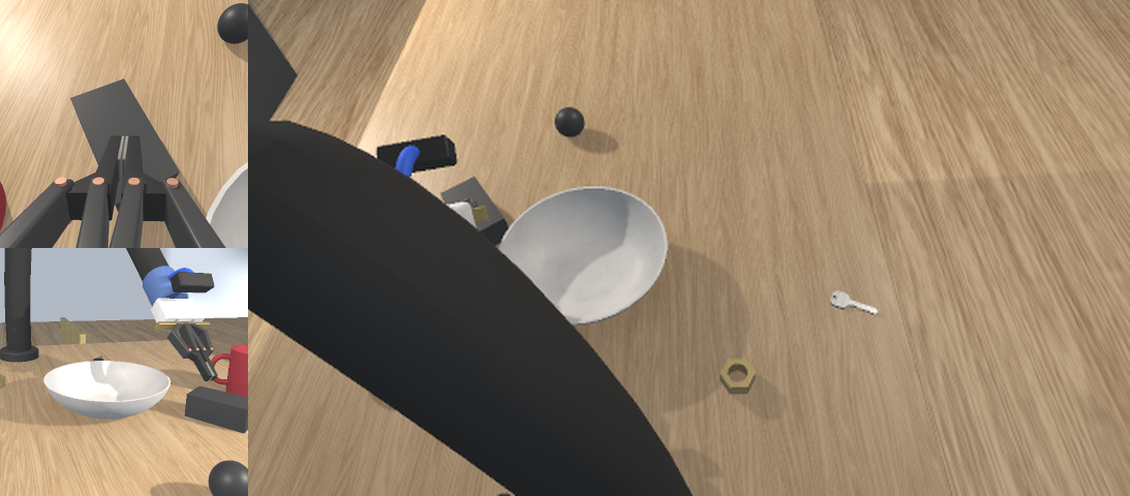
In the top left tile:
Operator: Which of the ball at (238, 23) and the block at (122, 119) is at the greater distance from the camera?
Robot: The ball.
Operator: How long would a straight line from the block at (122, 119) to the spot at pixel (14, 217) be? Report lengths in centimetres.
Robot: Roughly 11.2 cm.
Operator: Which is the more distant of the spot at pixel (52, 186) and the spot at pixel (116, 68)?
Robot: The spot at pixel (116, 68).
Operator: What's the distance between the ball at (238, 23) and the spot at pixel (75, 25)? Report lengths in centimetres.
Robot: Roughly 19.2 cm.
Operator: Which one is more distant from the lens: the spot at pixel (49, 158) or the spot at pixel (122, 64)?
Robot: The spot at pixel (122, 64).
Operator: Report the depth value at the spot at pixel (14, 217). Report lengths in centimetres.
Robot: Roughly 17.3 cm.
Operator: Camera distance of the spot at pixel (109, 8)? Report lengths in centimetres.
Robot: Roughly 29.8 cm.
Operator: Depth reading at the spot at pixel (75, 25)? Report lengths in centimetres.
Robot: Roughly 28.2 cm.
